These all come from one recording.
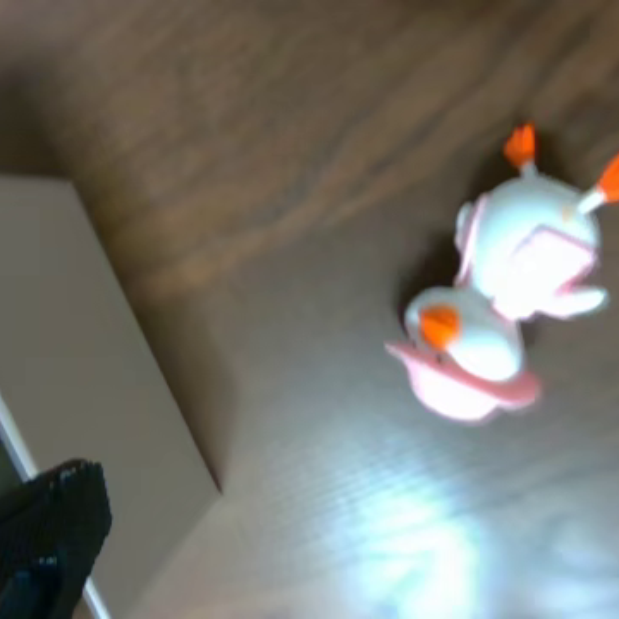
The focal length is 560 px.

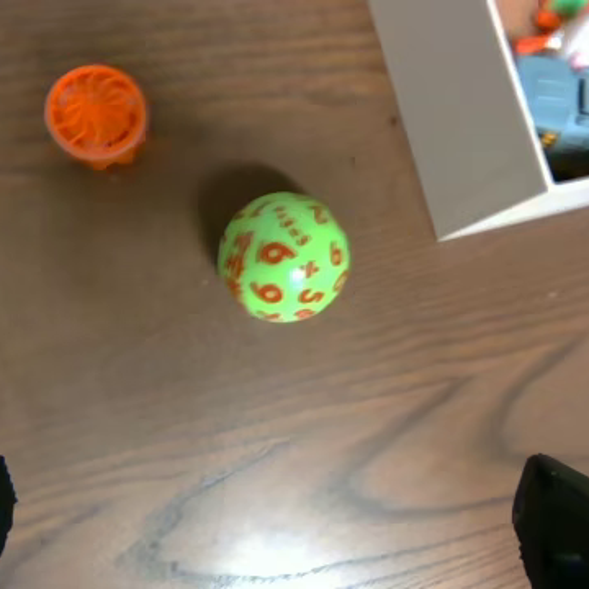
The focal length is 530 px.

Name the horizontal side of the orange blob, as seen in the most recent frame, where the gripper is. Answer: Right.
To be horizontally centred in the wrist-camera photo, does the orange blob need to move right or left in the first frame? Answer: Left.
